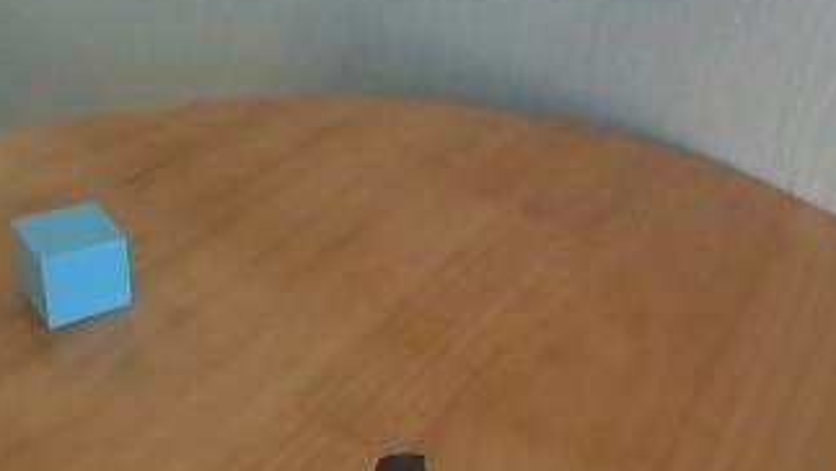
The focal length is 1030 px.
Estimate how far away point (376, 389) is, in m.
0.365
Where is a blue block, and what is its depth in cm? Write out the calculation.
Position in the image: (71, 249)
Edge pixels: (18, 278), (129, 250)
Span in pixels = sqrt((129 - 18)^2 + (278 - 250)^2) = 114 px
True span ≈ 4.1 cm
Distance = focal length * true span / span in pixels = 1030 * 4.1 / 114 = 37.0 cm
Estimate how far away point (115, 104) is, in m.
0.976
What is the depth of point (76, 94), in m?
1.021
